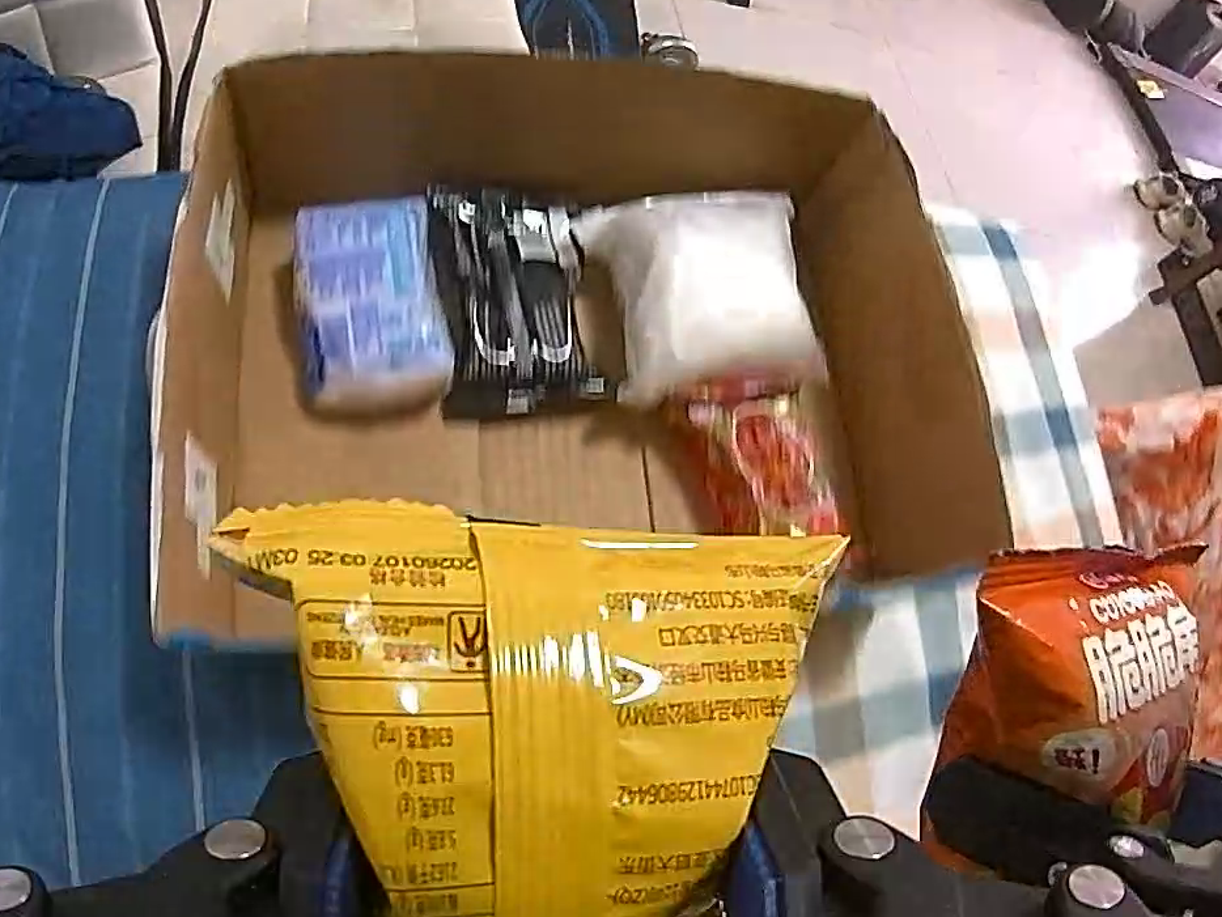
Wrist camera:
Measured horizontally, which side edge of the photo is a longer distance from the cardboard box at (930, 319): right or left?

Left

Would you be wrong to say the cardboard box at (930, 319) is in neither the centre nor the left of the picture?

No

